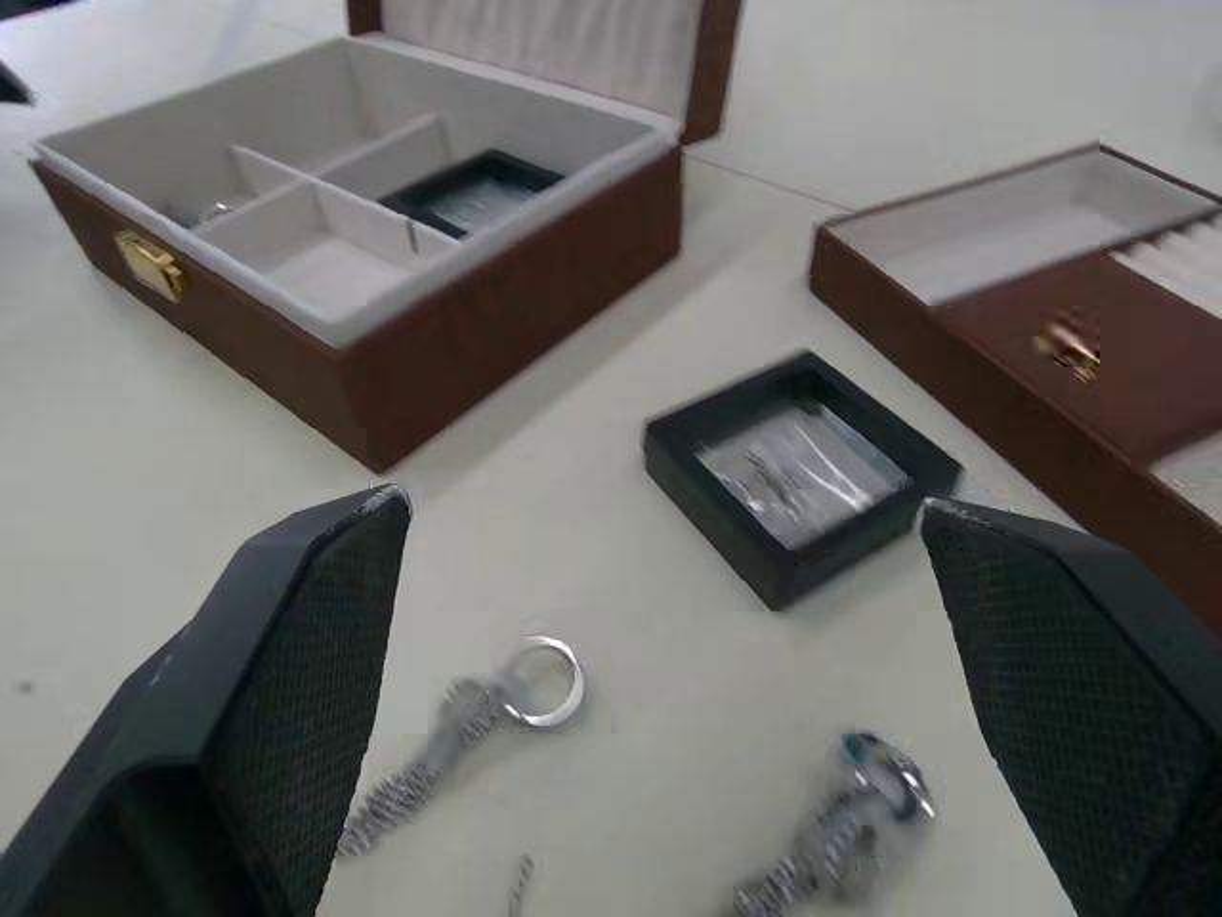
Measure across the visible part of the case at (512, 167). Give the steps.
Actual size ≈ 24.5 cm
Opposite edges: (173, 322), (728, 70)
Size in the image = √((728 − 173)² + (322 − 70)²) = 610 px
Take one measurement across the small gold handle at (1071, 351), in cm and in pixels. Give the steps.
Actual size ≈ 2.2 cm
Opposite edges: (1041, 331), (1099, 371)
Size in the image = √((1099 − 1041)² + (371 − 331)²) = 70 px
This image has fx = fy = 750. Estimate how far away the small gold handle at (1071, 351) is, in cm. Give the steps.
Distance from the camera = focal length × actual size / size in the image = 750 × 2.2 / 70 = 23.6 cm
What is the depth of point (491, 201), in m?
0.341
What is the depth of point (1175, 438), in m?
0.206
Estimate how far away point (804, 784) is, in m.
0.171
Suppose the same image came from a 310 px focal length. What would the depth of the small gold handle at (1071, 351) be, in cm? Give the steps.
Distance from the camera = focal length × actual size / size in the image = 310 × 2.2 / 70 = 9.7 cm
